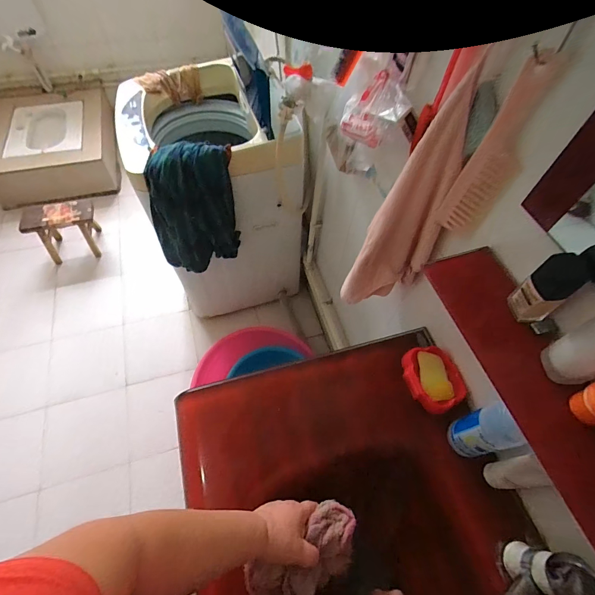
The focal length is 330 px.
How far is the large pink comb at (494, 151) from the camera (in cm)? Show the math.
Opposite edges: (559, 51), (452, 231)
Physical size: about 26.8 cm
Apparent size = sqrt((559 - 452)^2 + (231 - 51)^2) = 209 px
Distance = focal length * physical size / apparent size = 330 * 26.8 / 209 = 42.3 cm
